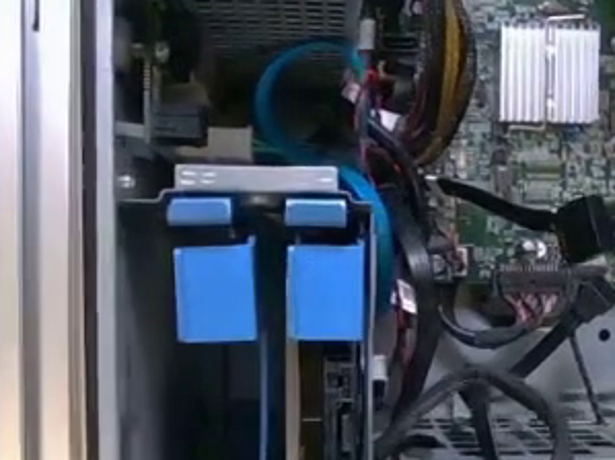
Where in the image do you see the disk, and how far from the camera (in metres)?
(338,436), 0.227 metres

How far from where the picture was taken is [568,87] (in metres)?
0.354

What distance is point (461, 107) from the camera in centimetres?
29.6

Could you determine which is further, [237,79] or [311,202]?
[237,79]

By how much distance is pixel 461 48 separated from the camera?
28.7 centimetres

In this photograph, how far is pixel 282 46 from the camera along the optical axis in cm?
29.0

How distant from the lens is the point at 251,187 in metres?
0.226

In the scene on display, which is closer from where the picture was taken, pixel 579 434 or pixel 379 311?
pixel 379 311

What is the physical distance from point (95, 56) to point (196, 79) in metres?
0.060

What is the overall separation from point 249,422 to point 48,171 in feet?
0.479

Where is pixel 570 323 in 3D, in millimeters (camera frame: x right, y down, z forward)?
(112, 39, 335)

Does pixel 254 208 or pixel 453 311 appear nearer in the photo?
pixel 254 208

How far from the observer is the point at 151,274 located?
0.851 ft

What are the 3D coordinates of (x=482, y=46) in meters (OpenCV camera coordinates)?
(0.077, -0.080, 0.361)

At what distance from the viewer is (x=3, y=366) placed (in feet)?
1.245

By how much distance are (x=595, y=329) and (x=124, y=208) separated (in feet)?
0.776

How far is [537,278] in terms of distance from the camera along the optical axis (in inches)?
13.83

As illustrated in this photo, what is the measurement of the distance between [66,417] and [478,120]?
0.756 feet
